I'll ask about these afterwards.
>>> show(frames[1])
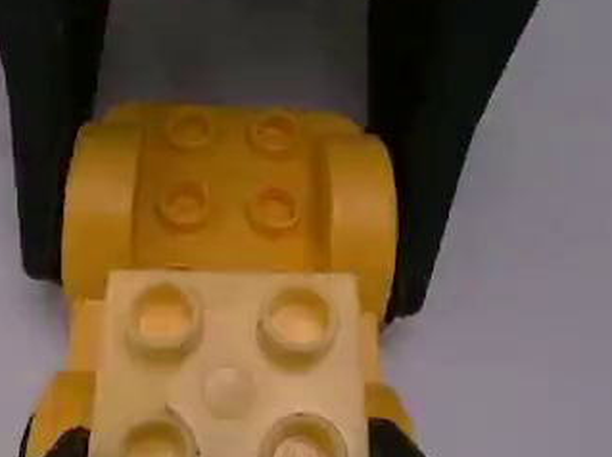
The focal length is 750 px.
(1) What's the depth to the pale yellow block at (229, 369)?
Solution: approximately 8.8 cm
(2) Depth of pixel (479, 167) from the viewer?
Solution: approximately 17.2 cm
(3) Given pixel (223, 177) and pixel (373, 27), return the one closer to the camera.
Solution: pixel (223, 177)
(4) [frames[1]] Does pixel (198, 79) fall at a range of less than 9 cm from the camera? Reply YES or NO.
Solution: NO
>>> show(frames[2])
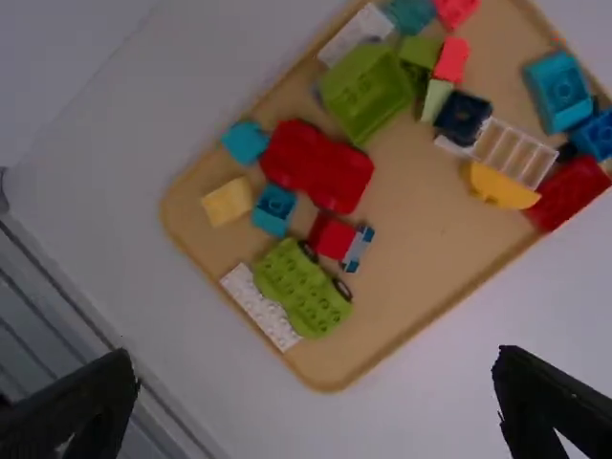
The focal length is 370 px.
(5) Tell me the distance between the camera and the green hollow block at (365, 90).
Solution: approximately 32.0 cm
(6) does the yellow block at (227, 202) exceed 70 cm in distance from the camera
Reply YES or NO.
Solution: NO
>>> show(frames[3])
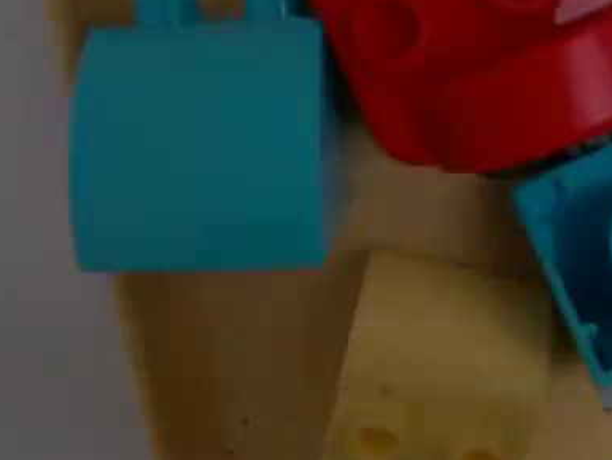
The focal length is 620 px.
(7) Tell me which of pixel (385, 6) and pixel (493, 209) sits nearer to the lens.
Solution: pixel (385, 6)
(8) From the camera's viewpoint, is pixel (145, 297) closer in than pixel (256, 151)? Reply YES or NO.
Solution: NO
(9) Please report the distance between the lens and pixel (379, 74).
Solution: approximately 8.2 cm
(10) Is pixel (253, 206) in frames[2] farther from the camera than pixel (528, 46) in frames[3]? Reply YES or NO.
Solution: YES
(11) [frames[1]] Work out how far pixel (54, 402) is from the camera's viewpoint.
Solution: approximately 10.6 cm
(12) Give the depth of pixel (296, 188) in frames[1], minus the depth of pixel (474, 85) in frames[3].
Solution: 5.8 cm
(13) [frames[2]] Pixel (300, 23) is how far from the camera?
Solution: approximately 34.0 cm
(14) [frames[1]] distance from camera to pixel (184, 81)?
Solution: approximately 17.1 cm
